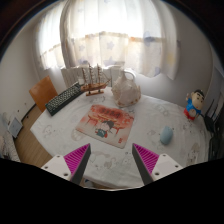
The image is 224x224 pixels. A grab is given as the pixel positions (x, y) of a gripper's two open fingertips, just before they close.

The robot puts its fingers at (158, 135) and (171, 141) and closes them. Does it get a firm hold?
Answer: Yes

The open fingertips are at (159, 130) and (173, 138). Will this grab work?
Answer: Yes

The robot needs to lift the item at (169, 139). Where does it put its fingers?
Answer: [[160, 131], [172, 139]]

